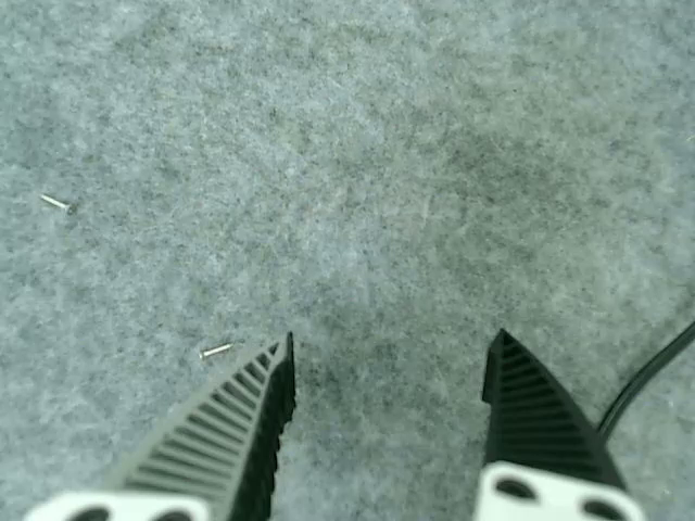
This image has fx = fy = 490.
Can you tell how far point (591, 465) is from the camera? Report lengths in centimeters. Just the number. 7.9
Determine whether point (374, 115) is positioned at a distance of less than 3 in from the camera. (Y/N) N
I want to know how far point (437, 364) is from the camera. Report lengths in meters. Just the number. 0.134
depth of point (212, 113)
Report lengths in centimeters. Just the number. 12.8
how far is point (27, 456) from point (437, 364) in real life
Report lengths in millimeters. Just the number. 105
